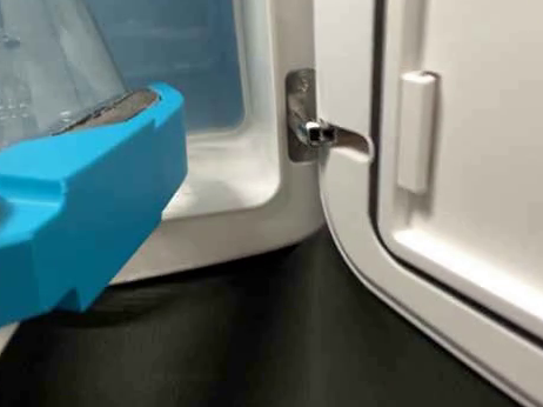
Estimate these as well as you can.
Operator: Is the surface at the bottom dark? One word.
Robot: Yes
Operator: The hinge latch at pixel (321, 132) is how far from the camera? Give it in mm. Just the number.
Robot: 172
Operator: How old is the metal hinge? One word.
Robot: Unknown
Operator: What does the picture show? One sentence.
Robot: A bright blue gripper finger is in front of a white compartment with its rounded white door open on a metal hinge, above a dark surface.
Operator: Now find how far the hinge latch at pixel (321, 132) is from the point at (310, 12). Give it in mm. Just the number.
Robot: 40
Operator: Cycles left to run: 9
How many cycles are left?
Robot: There are 9 cycles left.
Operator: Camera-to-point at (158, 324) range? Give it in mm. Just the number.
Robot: 181
